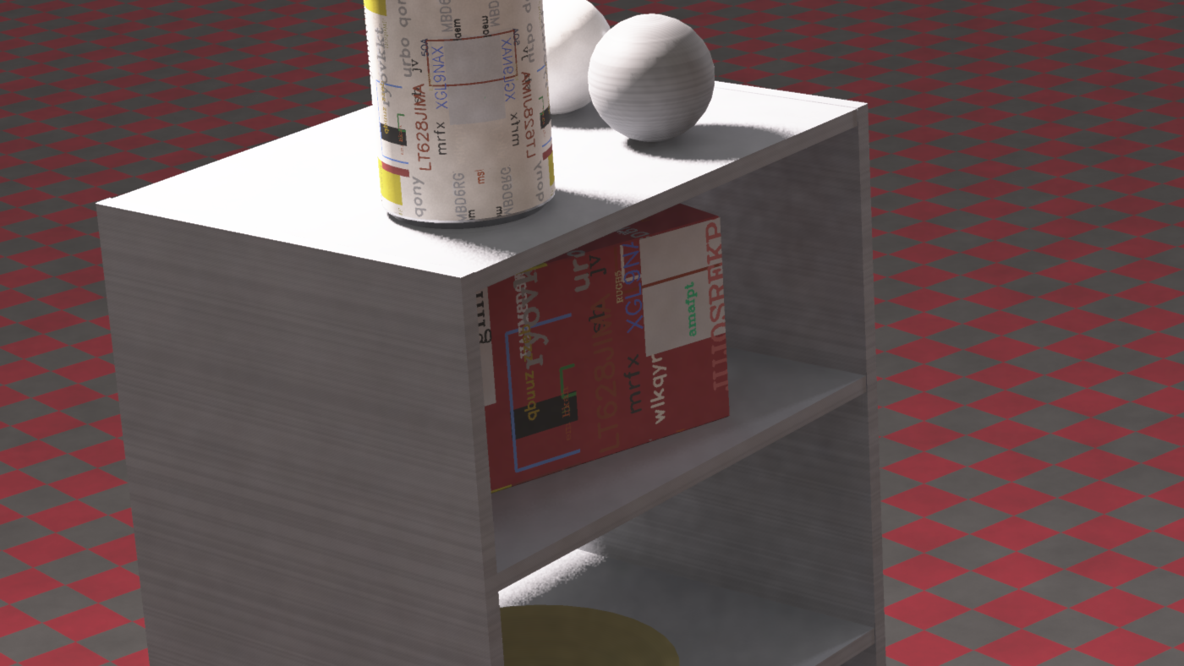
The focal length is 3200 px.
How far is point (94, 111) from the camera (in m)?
3.61
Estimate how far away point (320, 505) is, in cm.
135.9
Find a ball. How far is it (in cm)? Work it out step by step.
Location: (651, 78)
Endpoints: (651, 14), (651, 141)
Size in pixels = 141 - 14 = 127 px
Physical size ~ 5.6 cm
Depth = focal length * physical size / size in pixels = 3200 * 5.6 / 127 = 141.1 cm
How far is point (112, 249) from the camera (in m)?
1.40
